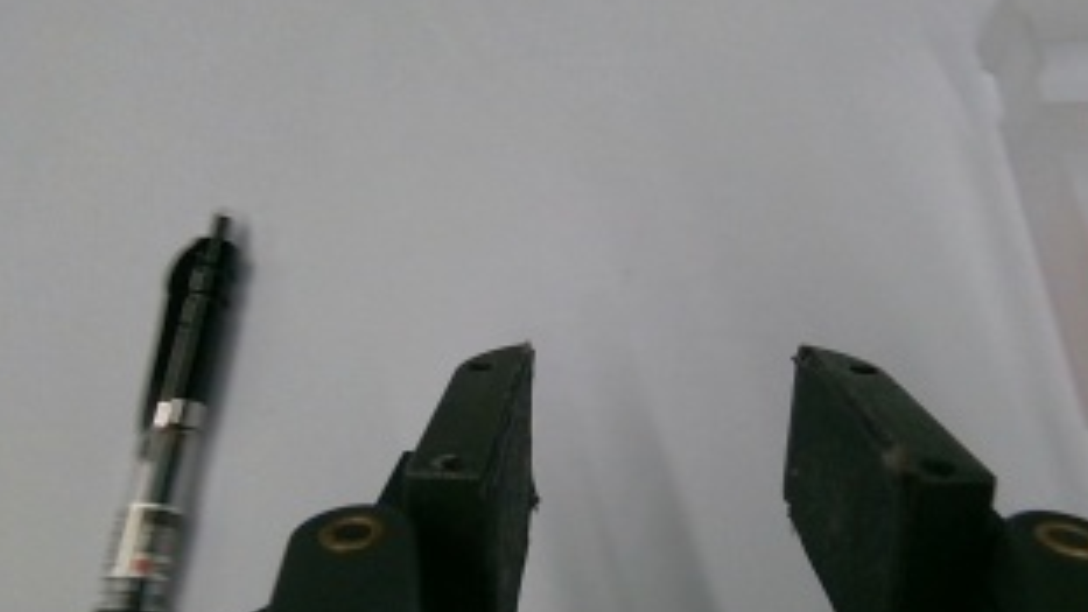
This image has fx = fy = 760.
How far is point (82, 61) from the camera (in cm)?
23.0
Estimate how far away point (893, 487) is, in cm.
7.2
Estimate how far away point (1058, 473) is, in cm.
16.2
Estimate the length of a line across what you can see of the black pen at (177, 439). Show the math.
Real size ~ 1.2 cm
Opposite edges: (142, 432), (197, 444)
Apparent size = sqrt((197 - 142)**2 + (444 - 432)**2) = 56 px
